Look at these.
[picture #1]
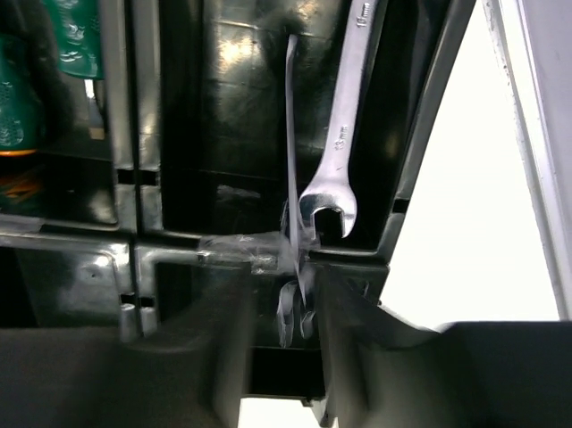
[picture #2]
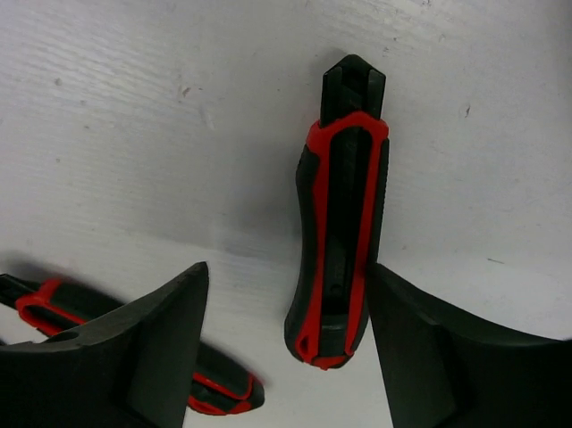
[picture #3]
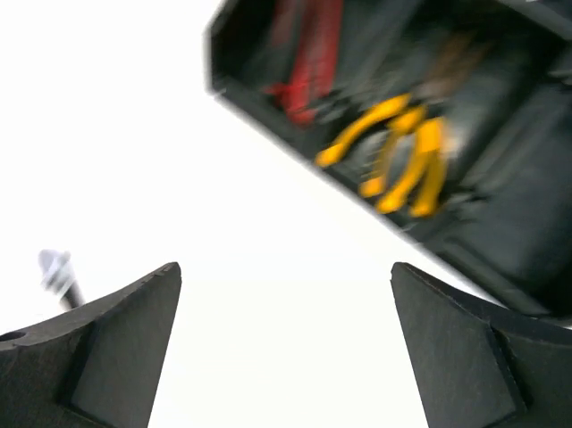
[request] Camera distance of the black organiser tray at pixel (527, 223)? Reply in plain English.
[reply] It's roughly 30.2cm from the lens.
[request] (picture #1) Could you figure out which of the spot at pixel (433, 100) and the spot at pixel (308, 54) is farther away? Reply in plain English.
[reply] That's the spot at pixel (308, 54).
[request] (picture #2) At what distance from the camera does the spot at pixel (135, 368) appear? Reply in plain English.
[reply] Depth: 7.7cm.
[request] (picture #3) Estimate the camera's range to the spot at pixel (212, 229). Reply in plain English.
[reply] Depth: 36.7cm.
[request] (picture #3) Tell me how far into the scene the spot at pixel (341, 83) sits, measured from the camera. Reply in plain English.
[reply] Approximately 25.6cm.
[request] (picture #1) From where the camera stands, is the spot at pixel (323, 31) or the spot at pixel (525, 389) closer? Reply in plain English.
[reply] It's the spot at pixel (525, 389).
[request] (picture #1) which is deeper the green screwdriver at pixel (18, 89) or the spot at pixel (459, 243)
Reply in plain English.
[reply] The spot at pixel (459, 243) lies farther out.
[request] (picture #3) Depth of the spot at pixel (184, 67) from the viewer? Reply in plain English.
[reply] Roughly 36.4cm.
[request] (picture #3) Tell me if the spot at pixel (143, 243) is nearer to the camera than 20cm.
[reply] no
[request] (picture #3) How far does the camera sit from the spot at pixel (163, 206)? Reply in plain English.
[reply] About 37.7cm from the camera.
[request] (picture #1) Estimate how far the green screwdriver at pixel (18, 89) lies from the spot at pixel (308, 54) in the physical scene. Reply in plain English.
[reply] Looks like 15.3cm.
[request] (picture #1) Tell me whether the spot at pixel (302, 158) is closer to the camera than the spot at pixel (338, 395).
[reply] no
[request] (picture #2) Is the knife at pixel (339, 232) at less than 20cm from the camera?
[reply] yes
